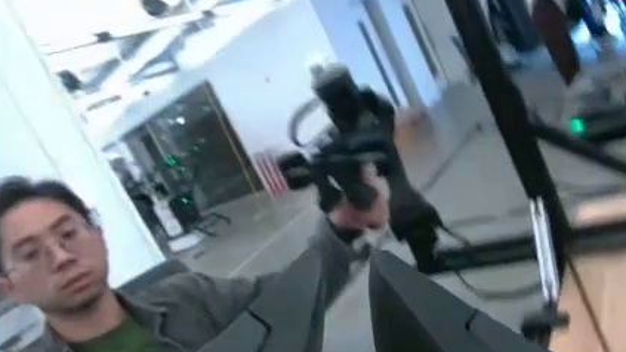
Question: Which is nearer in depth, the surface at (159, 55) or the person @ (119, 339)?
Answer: Closer: the person @ (119, 339)

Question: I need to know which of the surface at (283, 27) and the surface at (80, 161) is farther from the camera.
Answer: The surface at (283, 27) is the more distant one.

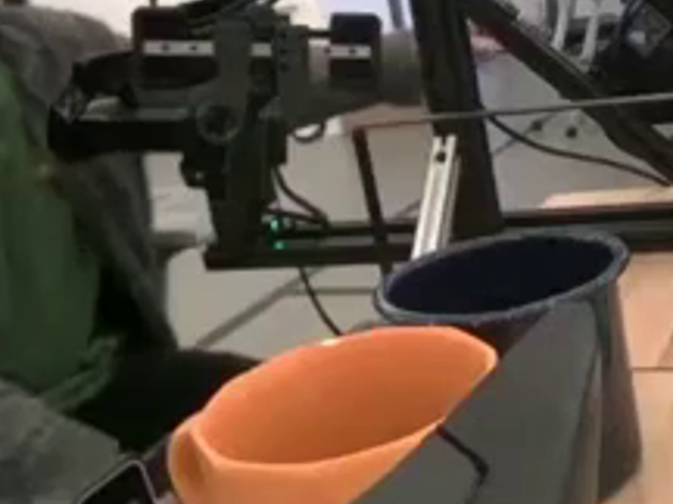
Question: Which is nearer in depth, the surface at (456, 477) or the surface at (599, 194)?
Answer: Closer: the surface at (456, 477)

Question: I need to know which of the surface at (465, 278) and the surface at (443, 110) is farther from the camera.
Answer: The surface at (443, 110) is the more distant one.

